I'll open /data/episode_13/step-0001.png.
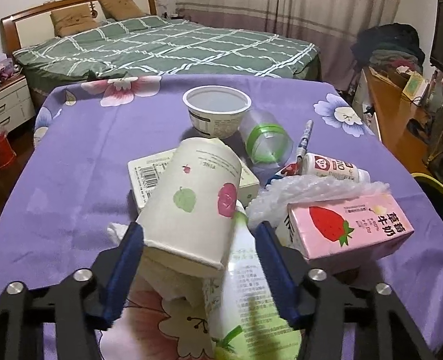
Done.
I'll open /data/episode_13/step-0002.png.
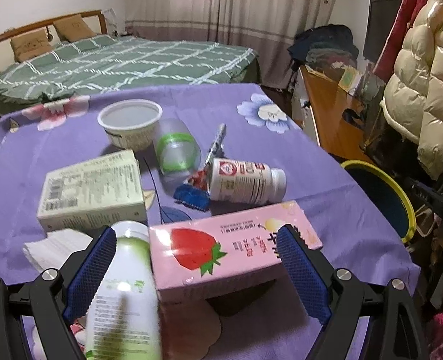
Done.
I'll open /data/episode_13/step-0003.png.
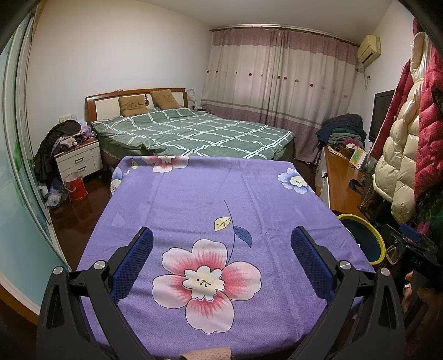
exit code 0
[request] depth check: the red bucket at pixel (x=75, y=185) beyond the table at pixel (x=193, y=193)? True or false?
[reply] True
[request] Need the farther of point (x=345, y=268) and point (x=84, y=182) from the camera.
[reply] Point (x=84, y=182)
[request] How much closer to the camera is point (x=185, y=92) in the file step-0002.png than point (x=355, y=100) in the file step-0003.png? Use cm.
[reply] 157 cm
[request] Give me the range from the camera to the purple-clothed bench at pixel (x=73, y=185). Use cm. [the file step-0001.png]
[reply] 25 cm
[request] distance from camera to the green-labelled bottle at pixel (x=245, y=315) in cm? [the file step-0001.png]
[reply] 12 cm
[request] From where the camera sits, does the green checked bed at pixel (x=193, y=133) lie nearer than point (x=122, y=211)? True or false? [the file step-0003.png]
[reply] False
